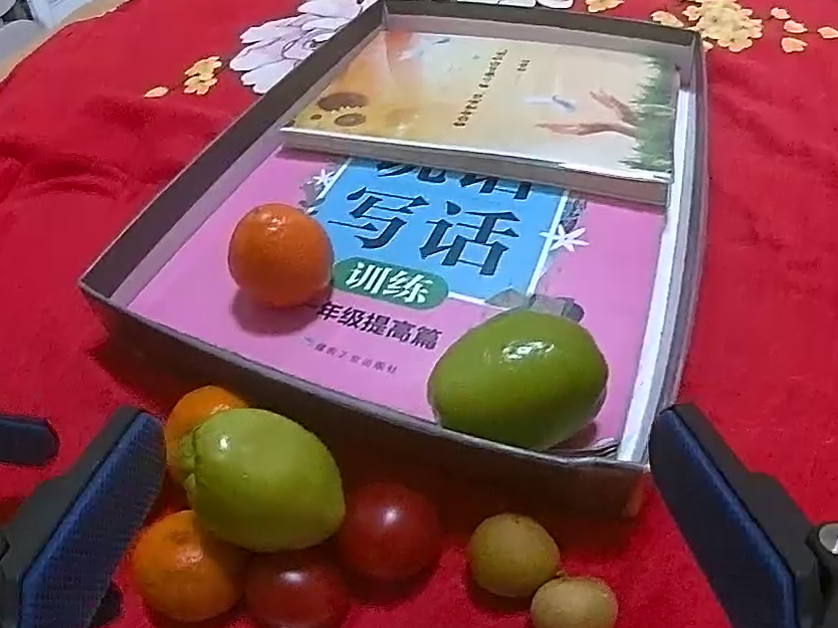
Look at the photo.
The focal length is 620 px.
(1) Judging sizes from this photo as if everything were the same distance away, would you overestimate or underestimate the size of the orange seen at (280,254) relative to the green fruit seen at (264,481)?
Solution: underestimate
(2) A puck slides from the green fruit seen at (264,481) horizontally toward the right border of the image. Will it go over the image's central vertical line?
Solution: yes
